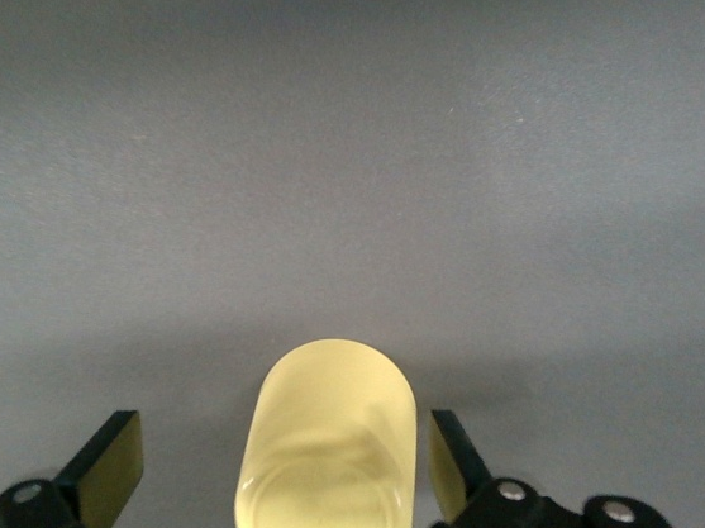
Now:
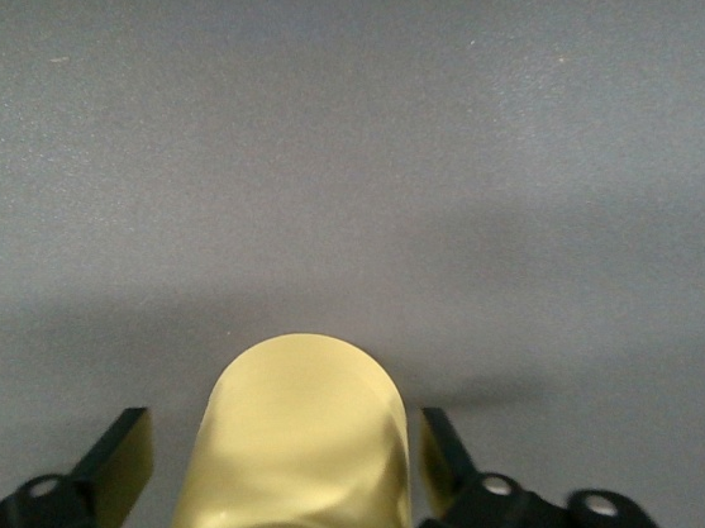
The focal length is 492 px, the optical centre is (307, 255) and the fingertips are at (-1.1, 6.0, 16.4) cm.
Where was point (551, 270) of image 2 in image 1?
[523, 282]
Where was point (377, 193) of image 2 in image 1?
[384, 227]
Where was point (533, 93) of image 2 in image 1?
[500, 145]
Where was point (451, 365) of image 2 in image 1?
[451, 362]
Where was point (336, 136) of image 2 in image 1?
[350, 185]
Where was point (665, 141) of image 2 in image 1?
[608, 177]
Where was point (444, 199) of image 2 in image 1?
[436, 230]
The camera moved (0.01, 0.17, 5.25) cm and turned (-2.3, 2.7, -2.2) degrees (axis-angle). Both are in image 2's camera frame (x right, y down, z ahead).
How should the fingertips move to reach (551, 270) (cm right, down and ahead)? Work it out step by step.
Same point in image 1: (523, 282)
Lens distortion: small
Without the rotation = (523, 282) rotated by (2.3, -2.7, 2.2) degrees = (495, 270)
Parallax in x = 495 − 551 = -56 px
Pixels from centre = 495 − 307 = 188 px
Depth = (focal length × move right − pixels from centre × move ahead) / parallax = (492 × 0.01 − 188 × 5.25) / (-56) = (4.92 − 987) / (-56) = -982.08 / (-56) = 17.5 cm
Right of the camera = (x − centre x) × depth / focal length = (551 − 307) × 17.5 / 492 = 8.7 cm
Down from the camera = (y − centre y) × depth / focal length = (270 − 255) × 17.5 / 492 = 0.5 cm
From the fingertips = (right, down, depth) − fingertips = (8.7, 0.5, 17.5) − (-1.1, 6.0, 16.4) = (9.8, -5.5, 1.1) cm
If I closed now, would that point be between the fingertips? no
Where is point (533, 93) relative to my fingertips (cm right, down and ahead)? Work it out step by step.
Same point in image 1: (500, 145)
Lens distortion: small
Without the rotation = (500, 145) rotated by (2.3, -2.7, 2.2) degrees = (480, 133)
Parallax in x = 480 − 533 = -53 px
Pixels from centre = 480 − 307 = 173 px
Depth = (focal length × move right − pixels from centre × move ahead) / parallax = (492 × 0.01 − 173 × 5.25) / (-53) = (4.92 − 908.25) / (-53) = -903.33 / (-53) = 17.0 cm
Right of the camera = (x − centre x) × depth / focal length = (533 − 307) × 17.0 / 492 = 7.8 cm
Down from the camera = (y − centre y) × depth / focal length = (93 − 255) × 17.0 / 492 = -5.6 cm
From the fingertips = (right, down, depth) − fingertips = (7.8, -5.6, 17.0) − (-1.1, 6.0, 16.4) = (8.9, -11.6, 0.6) cm
If I closed now, would that point be between the fingertips? no
